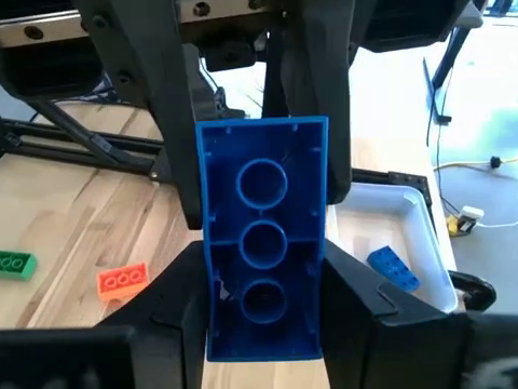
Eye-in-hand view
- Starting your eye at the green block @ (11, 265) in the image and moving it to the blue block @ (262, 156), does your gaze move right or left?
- right
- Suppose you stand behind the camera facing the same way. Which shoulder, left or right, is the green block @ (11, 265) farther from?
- right
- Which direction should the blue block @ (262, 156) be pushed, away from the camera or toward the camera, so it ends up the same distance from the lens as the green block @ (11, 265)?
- away from the camera
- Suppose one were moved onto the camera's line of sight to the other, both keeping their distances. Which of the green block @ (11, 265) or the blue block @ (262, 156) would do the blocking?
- the blue block
